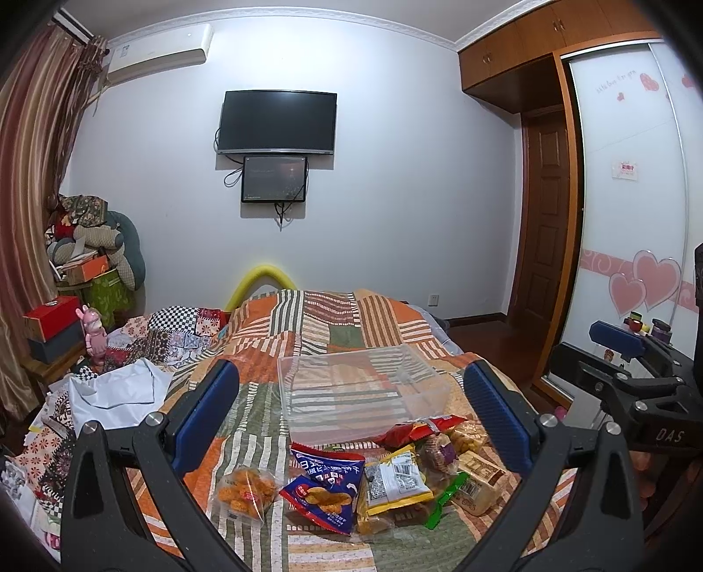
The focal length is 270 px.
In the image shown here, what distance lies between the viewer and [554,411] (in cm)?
104.3

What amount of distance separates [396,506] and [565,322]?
4.779 ft

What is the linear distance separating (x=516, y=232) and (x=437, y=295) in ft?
3.283

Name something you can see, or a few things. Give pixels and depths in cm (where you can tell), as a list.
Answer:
- clear plastic bin (360, 396)
- blue chip bag (327, 489): 20.8 cm

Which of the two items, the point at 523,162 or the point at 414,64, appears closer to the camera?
the point at 414,64

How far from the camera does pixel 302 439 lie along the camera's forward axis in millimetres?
334

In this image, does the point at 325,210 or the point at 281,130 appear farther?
the point at 325,210

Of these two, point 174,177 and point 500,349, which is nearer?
point 174,177

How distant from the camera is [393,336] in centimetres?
84.7

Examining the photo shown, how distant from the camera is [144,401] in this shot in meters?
0.511

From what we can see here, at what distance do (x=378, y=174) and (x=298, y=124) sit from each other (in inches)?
25.29

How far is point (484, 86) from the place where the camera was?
1.510 meters

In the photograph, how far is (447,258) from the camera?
2.060 metres

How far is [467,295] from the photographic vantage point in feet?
7.309

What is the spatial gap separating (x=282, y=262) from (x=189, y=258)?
642 mm

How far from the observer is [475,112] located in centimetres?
178.5

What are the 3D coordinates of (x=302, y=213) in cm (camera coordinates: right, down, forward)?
(-32.1, -45.5, 167.5)

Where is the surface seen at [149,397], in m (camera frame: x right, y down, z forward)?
(-0.552, 0.308, 0.532)
